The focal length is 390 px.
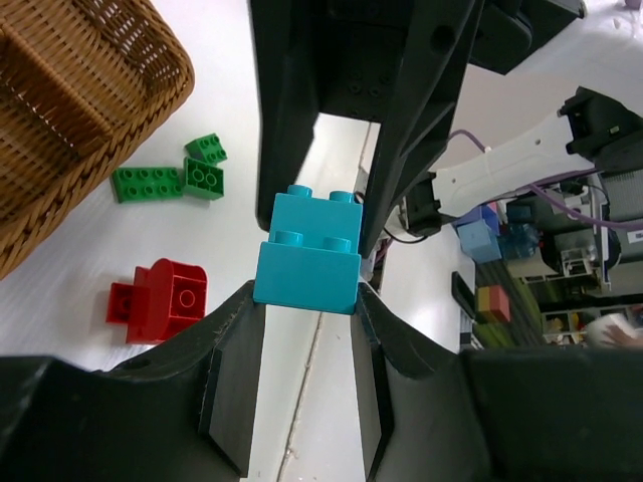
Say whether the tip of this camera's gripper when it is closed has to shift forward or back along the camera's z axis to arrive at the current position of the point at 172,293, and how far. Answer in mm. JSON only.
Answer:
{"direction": "forward", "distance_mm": 142}

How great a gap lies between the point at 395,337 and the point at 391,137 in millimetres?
81

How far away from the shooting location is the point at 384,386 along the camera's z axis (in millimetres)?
67

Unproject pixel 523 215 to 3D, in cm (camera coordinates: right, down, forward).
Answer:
(111.8, -14.6, 220.3)

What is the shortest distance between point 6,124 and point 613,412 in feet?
1.25

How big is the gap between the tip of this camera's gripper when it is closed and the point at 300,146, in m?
0.07

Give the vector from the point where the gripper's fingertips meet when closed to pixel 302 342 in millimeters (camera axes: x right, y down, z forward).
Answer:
(-22, 112, 358)

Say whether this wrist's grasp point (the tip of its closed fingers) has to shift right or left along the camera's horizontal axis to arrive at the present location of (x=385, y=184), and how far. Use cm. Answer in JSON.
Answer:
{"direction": "right", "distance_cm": 2.9}

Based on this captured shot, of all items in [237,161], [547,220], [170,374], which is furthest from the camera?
[547,220]

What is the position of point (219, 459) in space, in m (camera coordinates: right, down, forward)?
(-0.023, 0.047, 0.083)

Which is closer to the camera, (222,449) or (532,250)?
(222,449)

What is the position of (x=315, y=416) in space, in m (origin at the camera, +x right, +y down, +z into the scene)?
(-0.012, 0.221, 0.495)

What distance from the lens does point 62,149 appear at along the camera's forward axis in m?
0.32

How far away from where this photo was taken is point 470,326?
103.9 centimetres

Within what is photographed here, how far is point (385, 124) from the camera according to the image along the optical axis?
0.14 metres

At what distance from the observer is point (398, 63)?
172 millimetres

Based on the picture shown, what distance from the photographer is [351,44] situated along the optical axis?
170 millimetres

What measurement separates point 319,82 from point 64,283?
0.25 m

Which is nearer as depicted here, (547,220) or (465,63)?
(465,63)

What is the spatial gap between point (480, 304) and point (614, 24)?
9.062 ft

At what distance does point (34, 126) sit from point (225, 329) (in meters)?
0.31

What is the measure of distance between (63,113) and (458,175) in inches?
17.96

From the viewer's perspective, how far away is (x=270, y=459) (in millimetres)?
428

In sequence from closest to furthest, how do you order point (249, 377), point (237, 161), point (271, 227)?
point (249, 377)
point (271, 227)
point (237, 161)

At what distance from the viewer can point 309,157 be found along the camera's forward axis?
0.61 meters

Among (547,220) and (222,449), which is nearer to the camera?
(222,449)

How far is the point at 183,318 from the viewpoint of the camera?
0.958 ft
